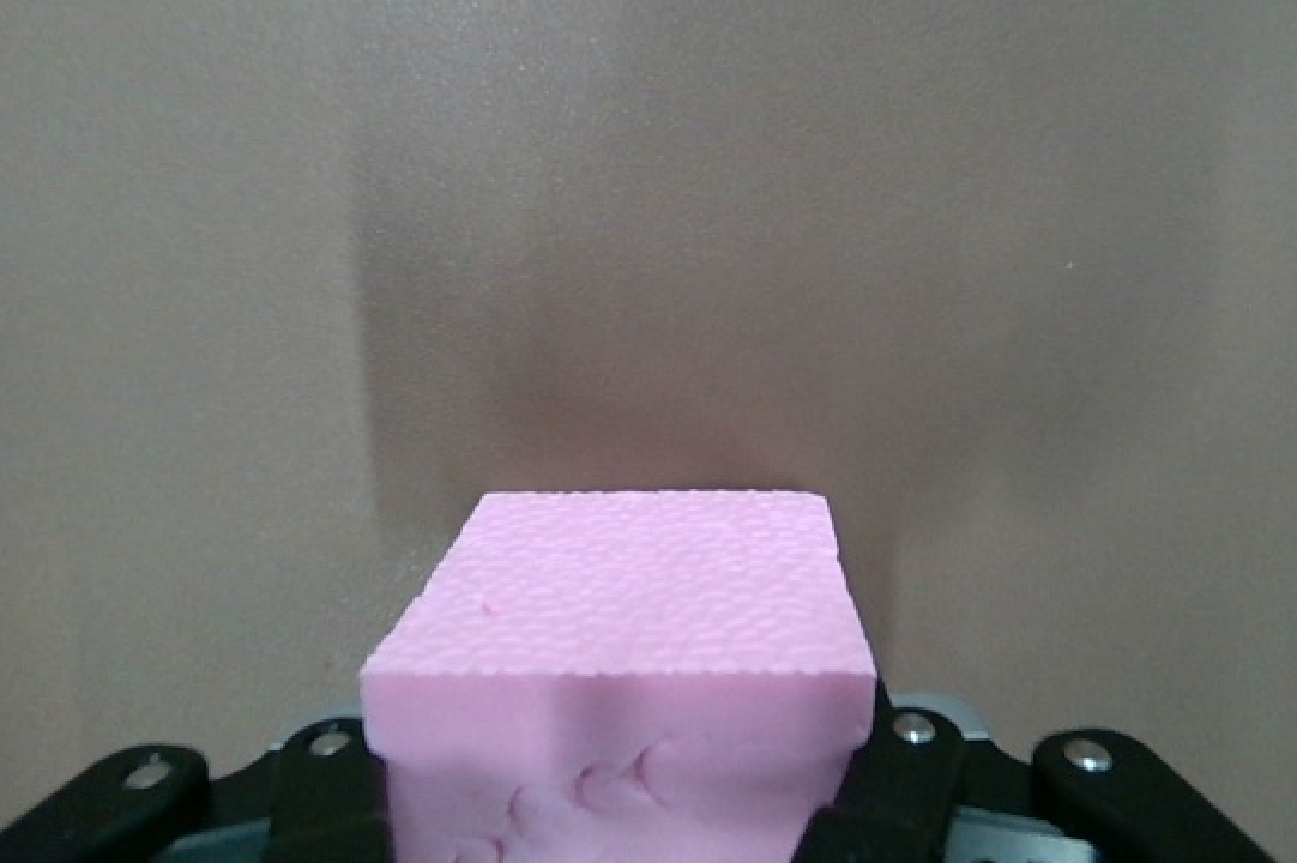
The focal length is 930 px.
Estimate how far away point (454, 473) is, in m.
0.16
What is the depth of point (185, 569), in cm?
16.2
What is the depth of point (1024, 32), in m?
0.15
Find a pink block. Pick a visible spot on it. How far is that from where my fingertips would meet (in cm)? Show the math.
Where the fingertips would meet: at (647, 641), depth ≈ 16.4 cm
Pink block: at (624, 682), depth ≈ 10.1 cm
Ahead = object depth - fingertip depth = 10.1 - 16.4 = -6.3 cm
Right of the fingertips ≈ 0.2 cm
Down from the fingertips ≈ -1.8 cm
Straight-line distance = sqrt(ahead^2 + right^2 + down^2) = sqrt((-6.3)^2 + 0.2^2 + (-1.8)^2) = 6.6 cm
